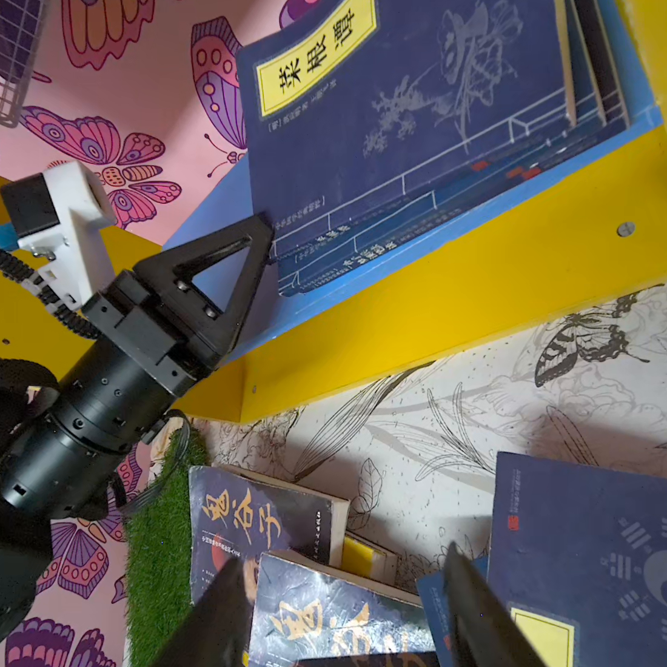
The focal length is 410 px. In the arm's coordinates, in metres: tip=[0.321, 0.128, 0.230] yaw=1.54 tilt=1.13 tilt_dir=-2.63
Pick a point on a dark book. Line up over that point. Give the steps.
Dark book: at (642, 575)
Spot straight below the gripper: (605, 559)
Offset right in the image ~ 0.013 m
Offset up in the image ~ -0.007 m
Image right, in the arm's axes = (cos(yaw), sin(yaw)) = (cos(1.54), sin(1.54)) = (0.031, 1.000)
Image up, in the arm's axes = (-sin(yaw), cos(yaw)) = (-1.000, 0.031)
Move = offset right * image right + offset up * image up = 0.013 * (0.031, 1.000) + (-0.007) * (-1.000, 0.031) = (0.007, 0.013) m
New position = tip + move = (0.321, 0.128) + (0.007, 0.013) = (0.328, 0.141) m
Length of the move = sqrt(0.007**2 + 0.013**2) = 0.015 m
Lined up before moving (within 0.02 m)? 0.015 < 0.02, so yes
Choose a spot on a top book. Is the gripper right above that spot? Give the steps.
Top book: at (396, 90)
Spot straight below the gripper: (605, 559)
Offset right in the image ~ 0.003 m
Offset up in the image ~ 0.188 m
Image right, in the arm's axes = (cos(yaw), sin(yaw)) = (cos(1.54), sin(1.54)) = (0.031, 1.000)
Image up, in the arm's axes = (-sin(yaw), cos(yaw)) = (-1.000, 0.031)
Move = offset right * image right + offset up * image up = 0.003 * (0.031, 1.000) + 0.188 * (-1.000, 0.031) = (-0.188, 0.009) m
New position = tip + move = (0.321, 0.128) + (-0.188, 0.009) = (0.133, 0.137) m
Length of the move = sqrt((-0.188)**2 + 0.009**2) = 0.188 m
Lined up (within 0.02 m)? 0.188 >= 0.02, so no
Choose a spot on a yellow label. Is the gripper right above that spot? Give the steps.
Yellow label: at (290, 74)
Spot straight below the gripper: (605, 559)
Offset right in the image ~ -0.059 m
Offset up in the image ~ 0.247 m
Image right, in the arm's axes = (cos(yaw), sin(yaw)) = (cos(1.54), sin(1.54)) = (0.031, 1.000)
Image up, in the arm's axes = (-sin(yaw), cos(yaw)) = (-1.000, 0.031)
Move = offset right * image right + offset up * image up = -0.059 * (0.031, 1.000) + 0.247 * (-1.000, 0.031) = (-0.249, -0.051) m
New position = tip + move = (0.321, 0.128) + (-0.249, -0.051) = (0.072, 0.077) m
Length of the move = sqrt((-0.249)**2 + (-0.051)**2) = 0.254 m
Lined up (within 0.02 m)? 0.254 >= 0.02, so no
